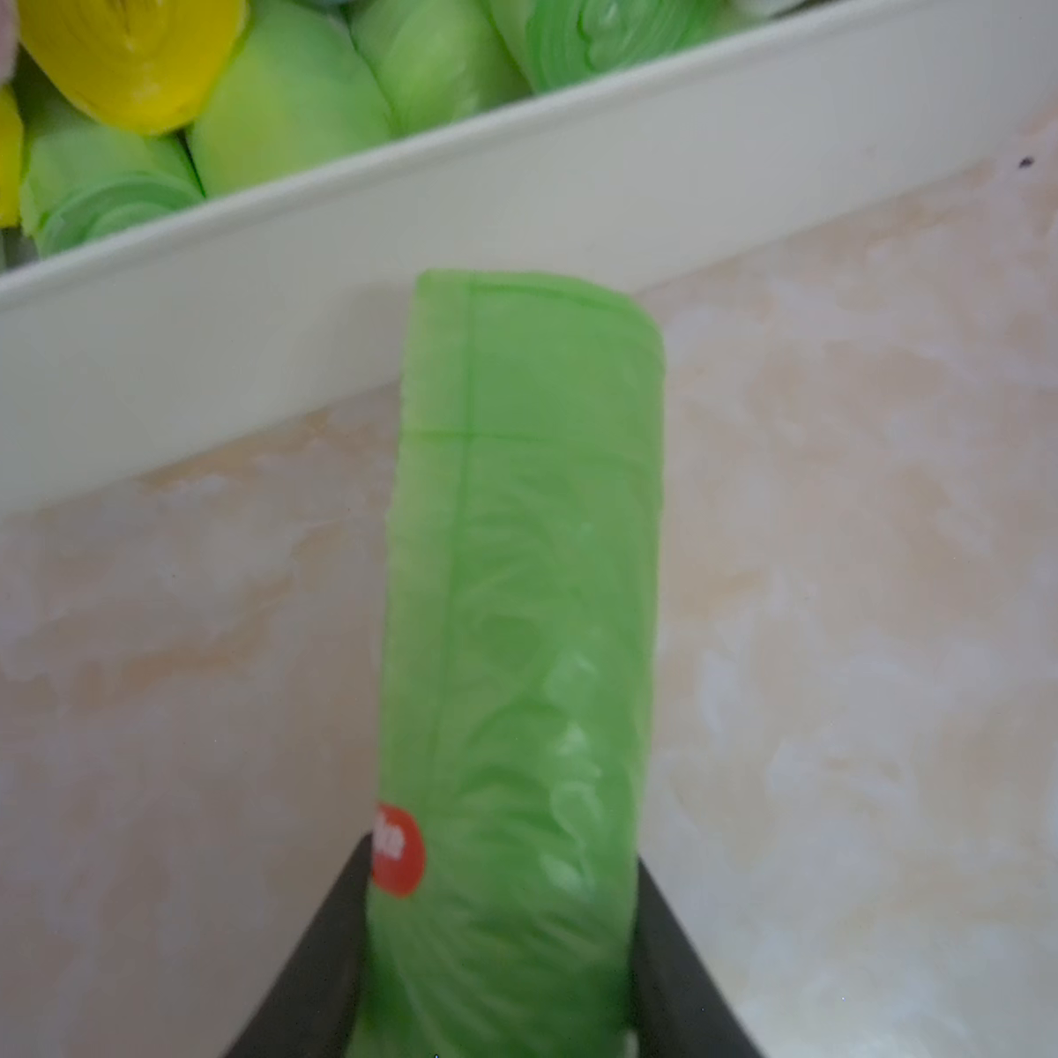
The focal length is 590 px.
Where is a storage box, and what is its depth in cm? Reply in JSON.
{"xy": [154, 343], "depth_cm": 11.2}
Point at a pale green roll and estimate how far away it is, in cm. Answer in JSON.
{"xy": [295, 108], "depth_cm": 13.3}
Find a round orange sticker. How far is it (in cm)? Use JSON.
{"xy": [396, 839], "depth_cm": 7.1}
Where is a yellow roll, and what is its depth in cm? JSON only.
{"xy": [131, 56], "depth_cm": 12.7}
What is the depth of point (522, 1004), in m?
0.065
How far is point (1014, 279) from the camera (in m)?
0.173
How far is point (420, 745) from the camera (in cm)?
7.1
